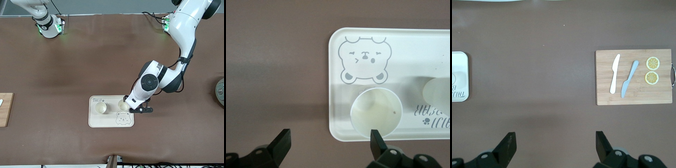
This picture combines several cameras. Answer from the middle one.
How would the gripper need to translate, in its own coordinates, for its tips to touch the tray at (422, 45)? -> 6.8 in right / 5.2 in up / 4.3 in forward
